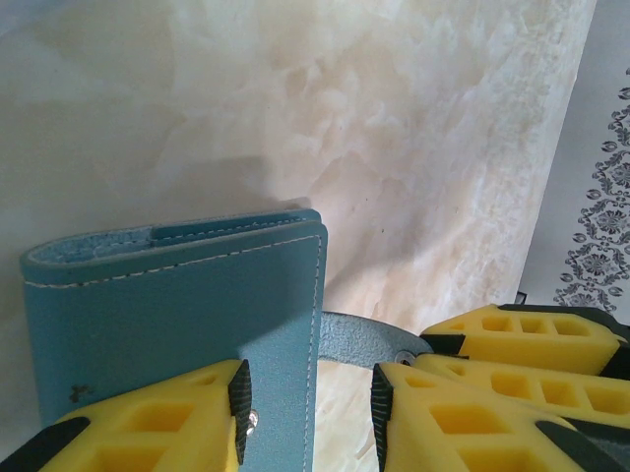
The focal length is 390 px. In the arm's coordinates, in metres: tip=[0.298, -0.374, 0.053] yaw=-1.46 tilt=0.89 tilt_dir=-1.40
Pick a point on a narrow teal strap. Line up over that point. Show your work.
Narrow teal strap: pixel (359, 341)
Where the gripper would land: (270, 355)
Gap right in the picture ≈ 0.044 m
Gap up in the picture ≈ -0.022 m, after correcting for the viewing angle (in raw pixels, the point is above the landing spot)
Picture right, in the arm's axes = (cos(yaw), sin(yaw)) = (cos(-1.46), sin(-1.46)) = (0.111, -0.994)
Picture up, in the arm's axes = (-sin(yaw), cos(yaw)) = (0.994, 0.111)
Move = gap right * picture right + gap up * picture up = 0.044 * (0.111, -0.994) + (-0.022) * (0.994, 0.111) = (-0.017, -0.046) m
New position = tip + move = (0.298, -0.374) + (-0.017, -0.046) = (0.281, -0.420) m
Distance to move = sqrt((-0.017)^2 + (-0.046)^2) = 0.049 m
Lined up before the move (within 0.02 m)? 0.049 >= 0.02, so no
